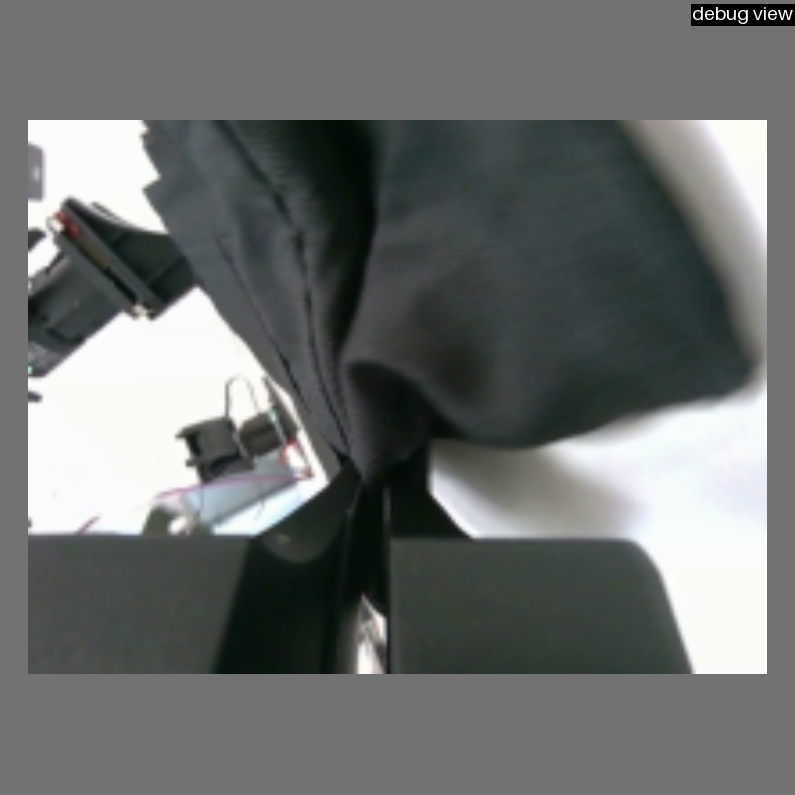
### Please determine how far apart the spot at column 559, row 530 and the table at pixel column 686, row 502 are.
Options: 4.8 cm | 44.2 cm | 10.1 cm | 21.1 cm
4.8 cm

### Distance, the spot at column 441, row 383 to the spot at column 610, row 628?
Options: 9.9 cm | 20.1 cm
9.9 cm

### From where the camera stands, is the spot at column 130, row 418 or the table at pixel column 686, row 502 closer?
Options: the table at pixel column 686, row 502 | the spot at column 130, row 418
the table at pixel column 686, row 502

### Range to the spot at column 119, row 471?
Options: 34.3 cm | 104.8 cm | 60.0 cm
60.0 cm

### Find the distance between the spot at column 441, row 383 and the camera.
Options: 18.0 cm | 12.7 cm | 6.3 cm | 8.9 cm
12.7 cm

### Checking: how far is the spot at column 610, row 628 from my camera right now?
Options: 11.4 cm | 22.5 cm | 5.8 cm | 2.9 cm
2.9 cm

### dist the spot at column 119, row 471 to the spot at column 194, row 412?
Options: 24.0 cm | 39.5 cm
39.5 cm

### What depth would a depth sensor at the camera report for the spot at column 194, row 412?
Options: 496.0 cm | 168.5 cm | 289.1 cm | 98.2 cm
98.2 cm

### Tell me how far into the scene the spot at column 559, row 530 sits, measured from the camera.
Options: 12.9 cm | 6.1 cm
12.9 cm

